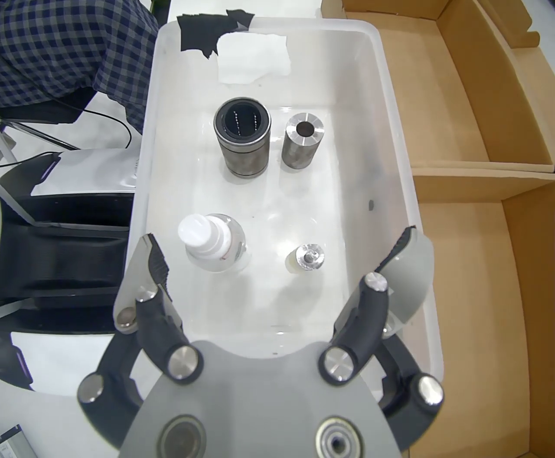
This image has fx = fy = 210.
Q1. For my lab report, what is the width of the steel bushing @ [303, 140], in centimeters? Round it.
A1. 4

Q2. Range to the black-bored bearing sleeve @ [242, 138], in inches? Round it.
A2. 7

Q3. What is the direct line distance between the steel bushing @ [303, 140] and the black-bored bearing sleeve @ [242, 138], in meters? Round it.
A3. 0.06

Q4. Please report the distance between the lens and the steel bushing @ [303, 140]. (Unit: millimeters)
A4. 202

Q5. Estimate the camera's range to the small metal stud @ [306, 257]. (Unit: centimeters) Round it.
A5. 18

